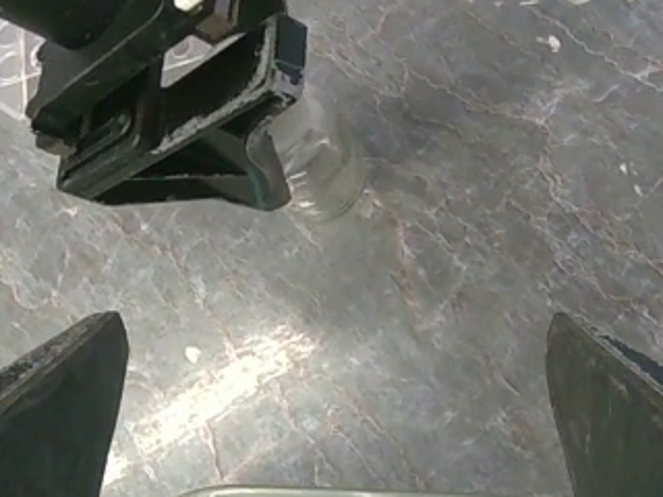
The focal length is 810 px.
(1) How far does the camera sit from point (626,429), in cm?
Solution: It's roughly 10.9 centimetres from the lens.
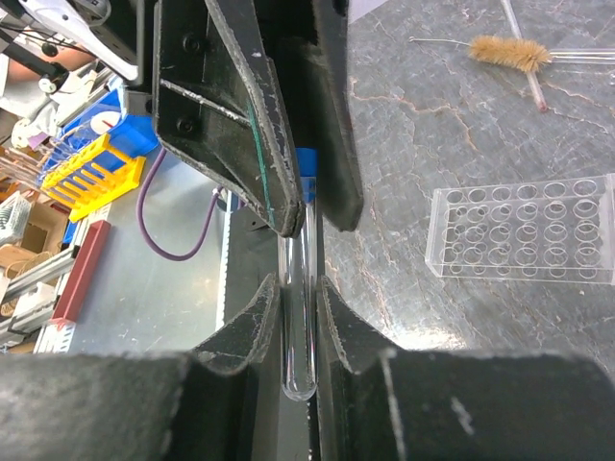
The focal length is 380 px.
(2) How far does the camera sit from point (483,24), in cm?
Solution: It's roughly 45.5 centimetres from the lens.
